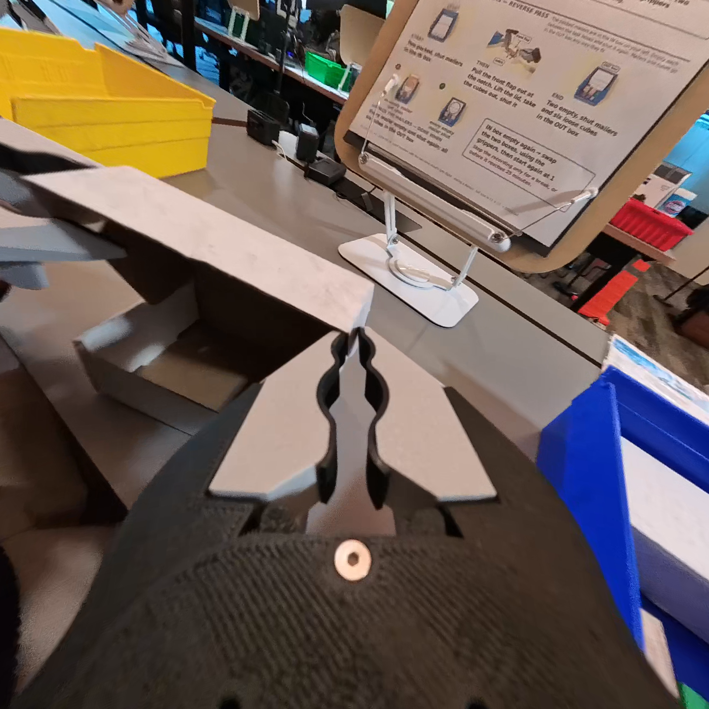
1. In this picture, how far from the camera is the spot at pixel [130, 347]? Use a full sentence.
From where the picture was taken, the spot at pixel [130, 347] is about 8.4 inches away.
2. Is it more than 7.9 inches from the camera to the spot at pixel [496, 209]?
yes
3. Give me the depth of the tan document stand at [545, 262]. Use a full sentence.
The tan document stand at [545, 262] has a depth from the camera of 12.8 inches.
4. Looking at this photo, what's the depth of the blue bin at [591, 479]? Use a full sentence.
The camera sees the blue bin at [591, 479] at a depth of 8.4 inches.
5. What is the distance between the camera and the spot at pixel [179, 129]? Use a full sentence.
The spot at pixel [179, 129] lies at roughly 17.1 inches from the camera.
